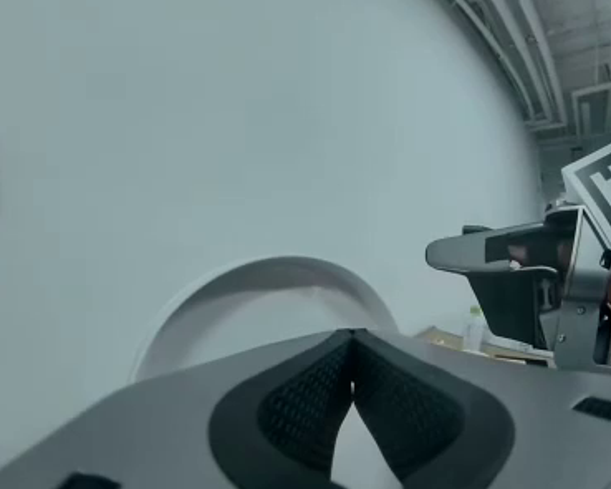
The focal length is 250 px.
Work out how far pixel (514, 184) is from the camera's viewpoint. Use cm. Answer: 163 centimeters.
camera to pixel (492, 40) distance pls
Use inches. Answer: 44 inches.
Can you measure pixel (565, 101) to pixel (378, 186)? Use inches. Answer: 124 inches.
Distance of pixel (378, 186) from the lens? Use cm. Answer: 72 centimeters.
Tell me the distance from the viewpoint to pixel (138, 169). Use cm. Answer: 40 centimeters.
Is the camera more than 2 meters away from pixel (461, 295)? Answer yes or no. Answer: No.
